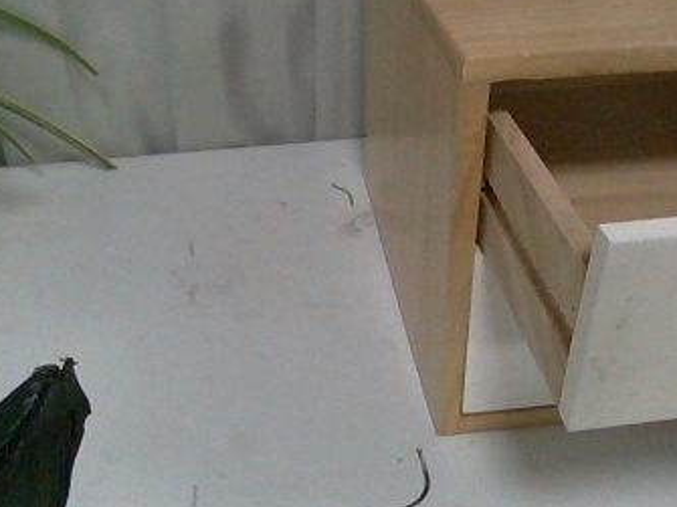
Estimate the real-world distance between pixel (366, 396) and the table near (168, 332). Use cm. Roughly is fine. around 13 cm
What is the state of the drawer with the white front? It is open.
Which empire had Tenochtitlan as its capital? Tenochtitlan was the capital of the Aztec Empire.
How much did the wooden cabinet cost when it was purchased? The photo does not show what the cabinet cost.
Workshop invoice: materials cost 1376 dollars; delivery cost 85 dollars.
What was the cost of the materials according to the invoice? 1376 dollars
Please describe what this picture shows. The picture shows a light wooden cabinet with a white-fronted drawer on a white surface, with green leaf tips at the upper left, a dark pointed object at the lower left and a pale curtain-like backdrop.
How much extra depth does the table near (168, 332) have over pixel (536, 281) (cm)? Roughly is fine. around 20 cm
